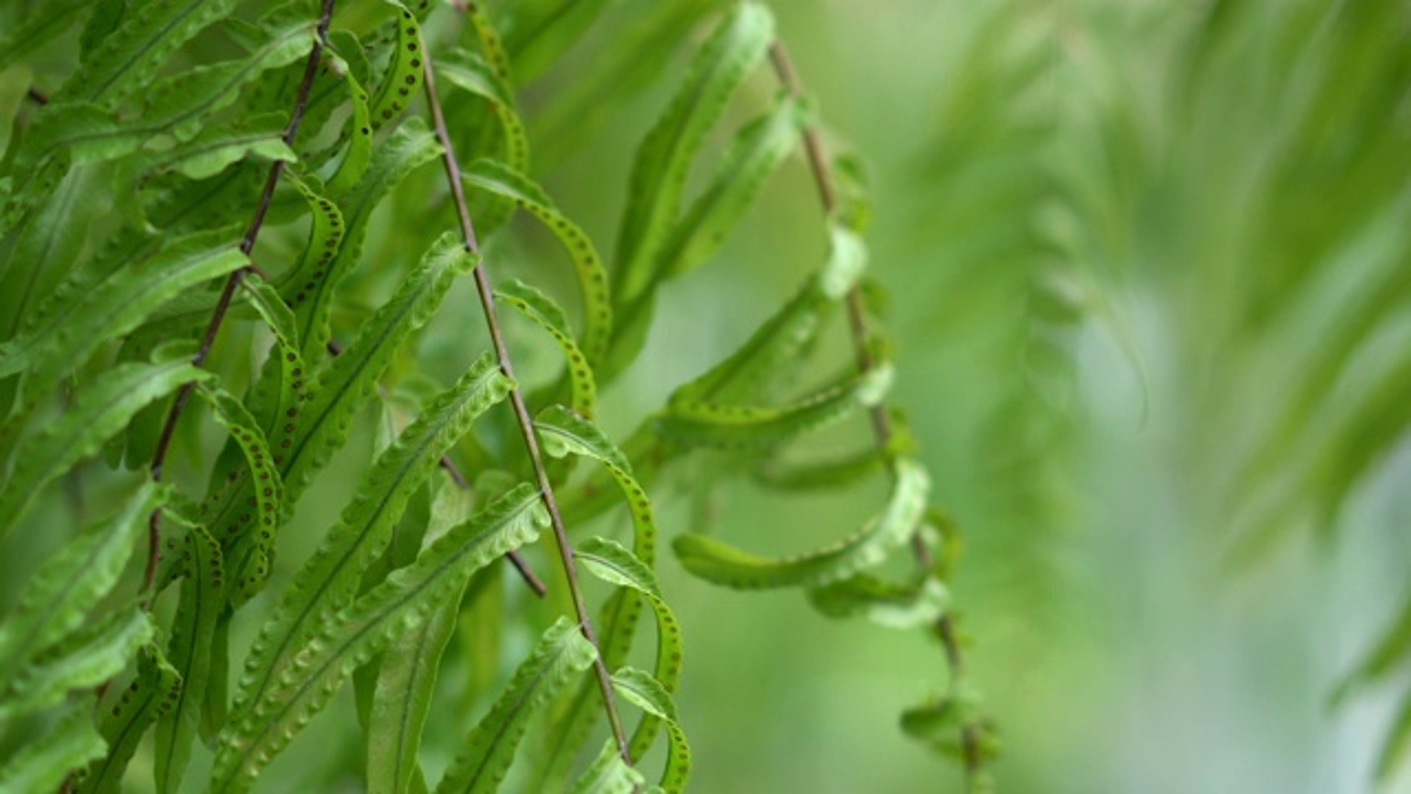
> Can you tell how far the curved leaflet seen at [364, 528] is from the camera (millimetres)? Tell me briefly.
Close to 358 mm.
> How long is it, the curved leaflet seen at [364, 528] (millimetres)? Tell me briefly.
Around 63 mm, longest side.
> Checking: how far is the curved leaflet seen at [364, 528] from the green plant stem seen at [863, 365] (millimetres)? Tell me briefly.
138 mm or so.
